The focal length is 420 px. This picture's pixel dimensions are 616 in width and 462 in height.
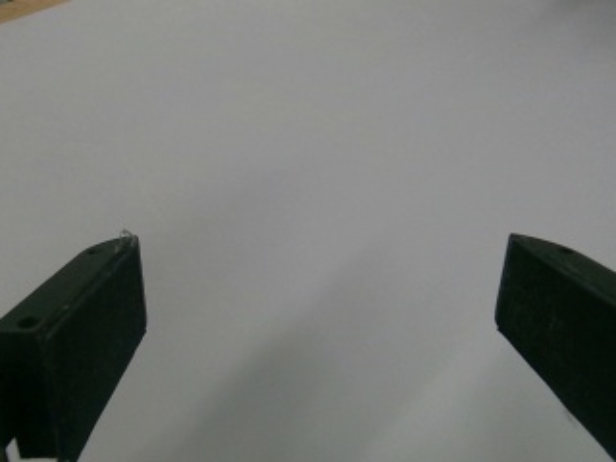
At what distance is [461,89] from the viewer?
0.253 metres

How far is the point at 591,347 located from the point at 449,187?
13.5 cm

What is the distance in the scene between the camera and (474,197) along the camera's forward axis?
0.201m

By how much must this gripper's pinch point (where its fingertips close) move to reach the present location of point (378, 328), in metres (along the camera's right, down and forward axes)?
(0.025, 0.029, 0.044)

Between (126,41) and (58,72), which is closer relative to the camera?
(58,72)

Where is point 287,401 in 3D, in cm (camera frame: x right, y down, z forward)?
(-0.7, 5.8, 14.1)

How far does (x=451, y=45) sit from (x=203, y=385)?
26.1 cm

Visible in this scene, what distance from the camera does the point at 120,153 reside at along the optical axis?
212mm

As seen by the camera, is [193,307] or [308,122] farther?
[308,122]

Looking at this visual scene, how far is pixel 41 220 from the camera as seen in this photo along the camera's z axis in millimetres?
183

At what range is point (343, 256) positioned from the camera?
0.582 ft

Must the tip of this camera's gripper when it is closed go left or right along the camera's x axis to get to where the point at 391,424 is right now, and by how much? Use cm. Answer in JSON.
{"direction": "right", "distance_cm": 2.6}

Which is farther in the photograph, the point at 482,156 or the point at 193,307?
the point at 482,156

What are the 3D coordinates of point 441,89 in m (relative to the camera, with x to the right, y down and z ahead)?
(0.079, -0.084, 0.253)

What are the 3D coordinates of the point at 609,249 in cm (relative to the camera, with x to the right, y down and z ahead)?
(12.6, 0.8, 18.4)

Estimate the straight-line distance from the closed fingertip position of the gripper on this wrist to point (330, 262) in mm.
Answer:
62

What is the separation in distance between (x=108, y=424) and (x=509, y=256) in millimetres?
130

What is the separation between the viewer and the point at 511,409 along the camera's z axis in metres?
0.143

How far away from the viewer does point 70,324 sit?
0.063 metres

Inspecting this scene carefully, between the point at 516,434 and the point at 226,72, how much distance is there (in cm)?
23.6

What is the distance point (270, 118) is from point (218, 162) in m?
0.043

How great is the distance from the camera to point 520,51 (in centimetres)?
28.1

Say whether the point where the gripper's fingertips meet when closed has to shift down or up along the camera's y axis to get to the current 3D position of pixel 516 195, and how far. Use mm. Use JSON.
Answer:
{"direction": "up", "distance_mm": 24}

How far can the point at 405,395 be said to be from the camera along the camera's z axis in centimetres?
14.4

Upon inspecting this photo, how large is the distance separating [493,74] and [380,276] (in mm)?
168

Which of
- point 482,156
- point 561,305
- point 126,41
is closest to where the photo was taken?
point 561,305

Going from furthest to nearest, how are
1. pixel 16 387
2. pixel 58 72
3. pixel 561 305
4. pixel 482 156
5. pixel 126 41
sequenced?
pixel 126 41 → pixel 58 72 → pixel 482 156 → pixel 561 305 → pixel 16 387
